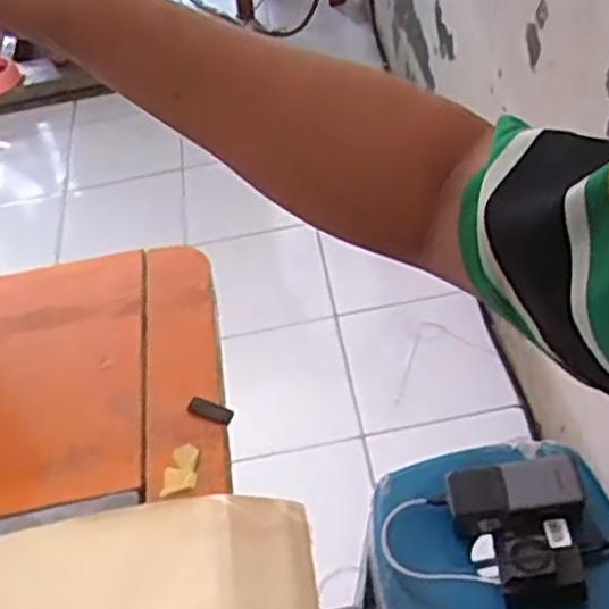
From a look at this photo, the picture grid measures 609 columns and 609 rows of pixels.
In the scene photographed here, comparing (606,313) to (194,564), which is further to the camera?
(194,564)

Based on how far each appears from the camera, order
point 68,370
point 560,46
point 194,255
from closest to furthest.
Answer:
point 68,370 → point 194,255 → point 560,46

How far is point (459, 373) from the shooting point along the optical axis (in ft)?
4.968

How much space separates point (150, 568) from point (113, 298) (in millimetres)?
228

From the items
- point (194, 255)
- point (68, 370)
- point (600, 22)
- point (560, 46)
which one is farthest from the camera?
point (560, 46)

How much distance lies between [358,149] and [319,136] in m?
0.023

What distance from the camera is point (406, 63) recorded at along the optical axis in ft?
6.513

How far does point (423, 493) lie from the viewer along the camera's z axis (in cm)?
85.0

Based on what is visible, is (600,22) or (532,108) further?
(532,108)

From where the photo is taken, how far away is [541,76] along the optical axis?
1040 mm

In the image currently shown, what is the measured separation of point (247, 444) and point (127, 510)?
7.628 feet

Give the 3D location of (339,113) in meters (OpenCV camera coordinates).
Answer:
(0.019, -0.105, 0.445)

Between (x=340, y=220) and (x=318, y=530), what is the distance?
1150 millimetres

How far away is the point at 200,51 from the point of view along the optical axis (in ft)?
1.481

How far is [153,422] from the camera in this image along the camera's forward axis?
54.7 centimetres

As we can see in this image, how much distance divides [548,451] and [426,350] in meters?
0.682

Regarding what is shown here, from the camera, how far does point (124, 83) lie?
0.466 meters

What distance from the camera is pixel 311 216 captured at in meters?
0.479

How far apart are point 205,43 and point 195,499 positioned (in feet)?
0.868

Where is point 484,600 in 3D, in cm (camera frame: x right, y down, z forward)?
(17.3, 28.3, 78.8)

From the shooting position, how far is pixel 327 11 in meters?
2.673

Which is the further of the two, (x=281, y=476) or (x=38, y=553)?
(x=281, y=476)

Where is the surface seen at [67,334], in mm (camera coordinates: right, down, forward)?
(-175, 22, 614)
